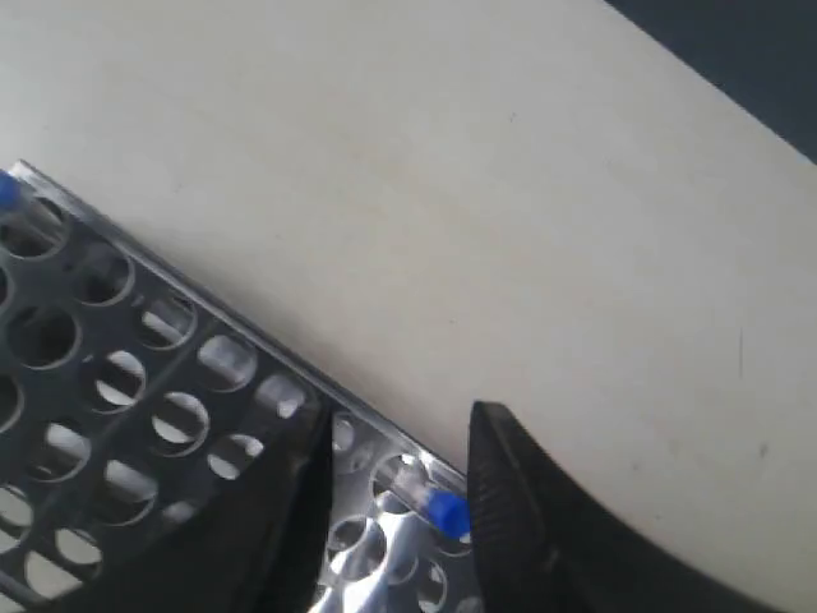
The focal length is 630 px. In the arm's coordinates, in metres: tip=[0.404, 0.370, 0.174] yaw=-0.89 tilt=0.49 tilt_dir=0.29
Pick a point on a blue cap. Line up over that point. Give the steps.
Blue cap: pixel (447, 510)
Where the gripper would land: (339, 394)
Gap right in the image ≈ 0.030 m
Gap up in the image ≈ -0.032 m
Image right, in the arm's axes = (cos(yaw), sin(yaw)) = (cos(-0.89), sin(-0.89)) = (0.629, -0.777)
Image up, in the arm's axes = (-sin(yaw), cos(yaw)) = (0.777, 0.629)
Move = gap right × image right + gap up × image up = 0.030 × (0.629, -0.777) + (-0.032) × (0.777, 0.629) = (-0.006, -0.043) m
Goal = tip + move = (0.404, 0.370) + (-0.006, -0.043) = (0.398, 0.327) m
Length of the move = √((-0.006)² + (-0.043)²) = 0.043 m
Already lined up (within 0.02 m)? 0.043 ≥ 0.02, so no
